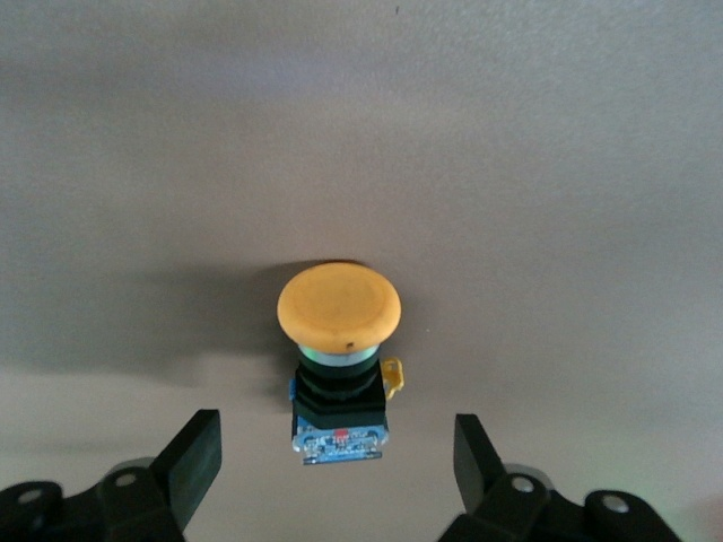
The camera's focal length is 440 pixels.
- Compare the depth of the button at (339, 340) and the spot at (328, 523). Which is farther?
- I'd go with the spot at (328, 523).
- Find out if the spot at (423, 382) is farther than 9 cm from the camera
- yes
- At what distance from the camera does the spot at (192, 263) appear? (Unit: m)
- The spot at (192, 263) sits about 0.143 m away.
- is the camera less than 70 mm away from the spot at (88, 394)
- no
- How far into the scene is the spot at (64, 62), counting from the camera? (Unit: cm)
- Depth: 10.6 cm.
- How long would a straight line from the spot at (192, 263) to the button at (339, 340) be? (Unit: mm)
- That's roughly 56 mm.
